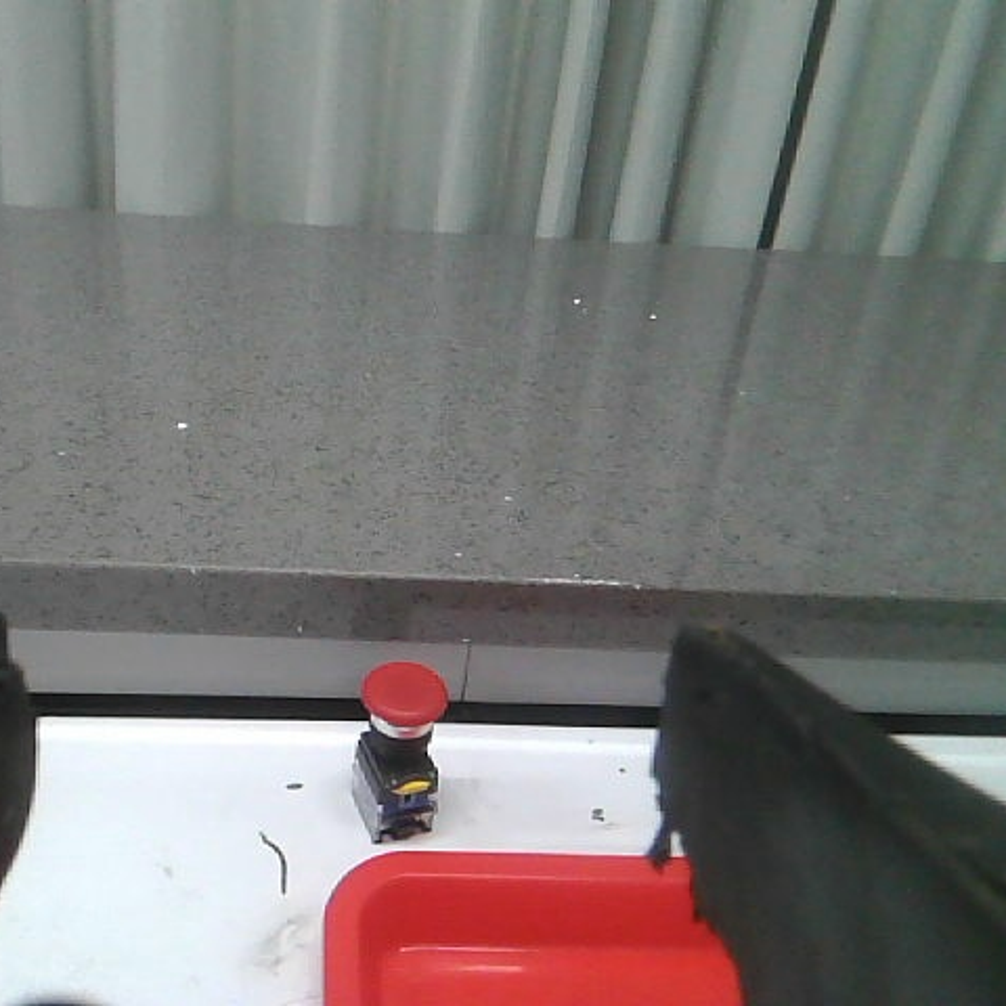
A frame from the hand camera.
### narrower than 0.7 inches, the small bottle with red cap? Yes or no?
No.

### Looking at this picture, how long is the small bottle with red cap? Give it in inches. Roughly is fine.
3 inches.

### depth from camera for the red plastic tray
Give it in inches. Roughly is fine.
17 inches.

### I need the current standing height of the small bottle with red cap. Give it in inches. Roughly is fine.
3 inches.

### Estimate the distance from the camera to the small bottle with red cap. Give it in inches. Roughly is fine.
18 inches.

